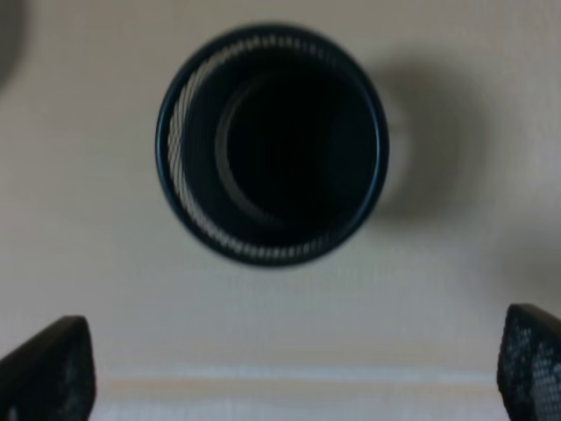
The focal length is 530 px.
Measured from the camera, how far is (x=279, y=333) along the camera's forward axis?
12.13 inches

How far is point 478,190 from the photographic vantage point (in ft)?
0.92

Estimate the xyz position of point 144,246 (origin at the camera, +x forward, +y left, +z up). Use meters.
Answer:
(0.315, 0.080, -0.019)

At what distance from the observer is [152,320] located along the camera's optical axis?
1.051 feet

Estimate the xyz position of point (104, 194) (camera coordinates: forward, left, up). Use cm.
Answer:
(31.5, 10.3, 1.2)

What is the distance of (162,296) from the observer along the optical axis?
0.32 meters

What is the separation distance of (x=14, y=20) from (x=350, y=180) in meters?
0.21

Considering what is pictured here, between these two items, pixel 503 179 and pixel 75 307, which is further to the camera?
pixel 75 307

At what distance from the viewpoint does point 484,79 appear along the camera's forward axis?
27.2 cm

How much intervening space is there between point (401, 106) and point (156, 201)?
14.8 centimetres

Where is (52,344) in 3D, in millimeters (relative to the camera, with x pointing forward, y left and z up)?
(94, 40, -23)

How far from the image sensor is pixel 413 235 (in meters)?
0.29

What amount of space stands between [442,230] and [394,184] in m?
0.04

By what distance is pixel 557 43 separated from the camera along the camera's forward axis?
26.4cm

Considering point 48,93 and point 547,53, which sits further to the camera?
point 48,93

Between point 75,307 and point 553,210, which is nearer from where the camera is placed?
point 553,210

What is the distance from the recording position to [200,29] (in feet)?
0.96

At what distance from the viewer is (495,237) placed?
281 millimetres

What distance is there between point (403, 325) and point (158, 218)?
0.15 meters

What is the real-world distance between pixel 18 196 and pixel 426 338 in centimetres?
25.4

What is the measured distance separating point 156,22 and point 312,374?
218mm
